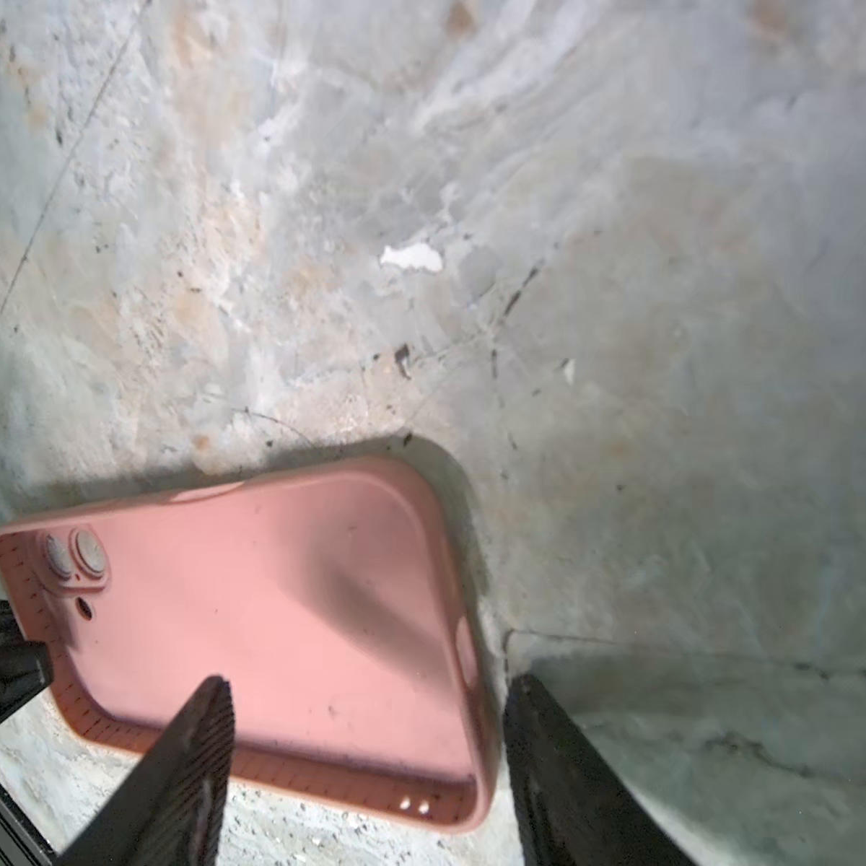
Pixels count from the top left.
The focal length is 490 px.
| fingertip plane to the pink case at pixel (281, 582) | 0.025 m |
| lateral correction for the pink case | 0.018 m left |
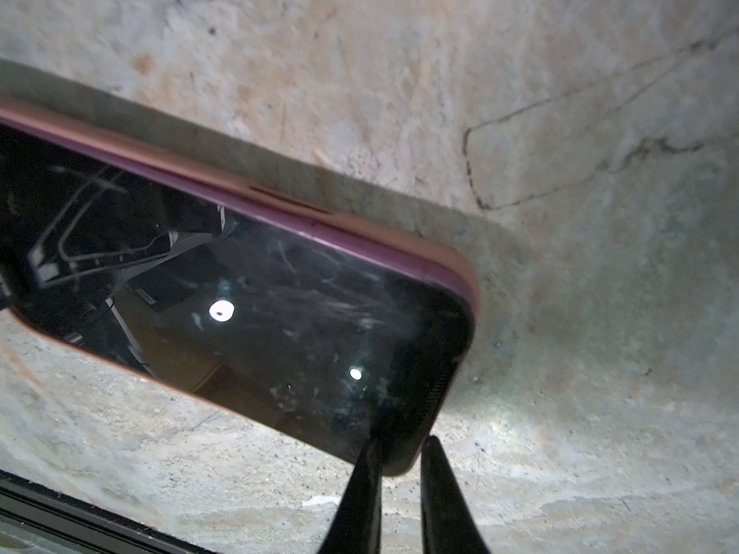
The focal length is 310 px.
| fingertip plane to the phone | 0.006 m |
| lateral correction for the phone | 0.027 m left |
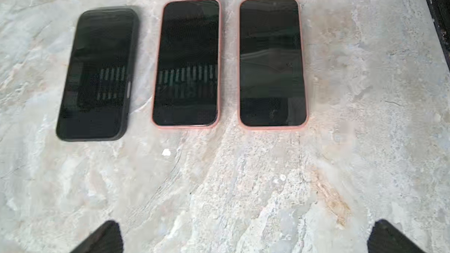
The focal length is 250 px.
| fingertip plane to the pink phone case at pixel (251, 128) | 0.158 m |
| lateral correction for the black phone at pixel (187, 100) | 0.057 m left |
